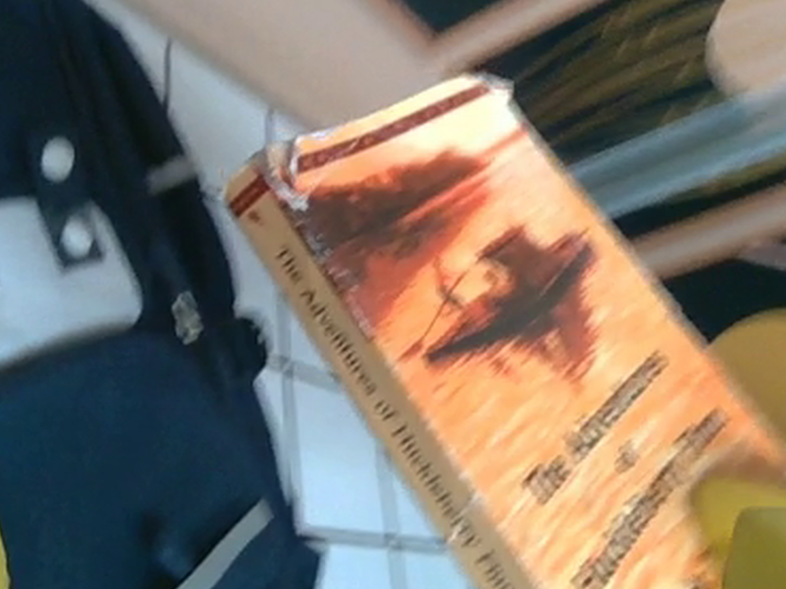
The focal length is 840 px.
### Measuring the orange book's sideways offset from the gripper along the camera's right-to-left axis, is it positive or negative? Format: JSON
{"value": "negative"}

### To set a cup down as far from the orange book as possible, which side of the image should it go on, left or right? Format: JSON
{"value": "left"}

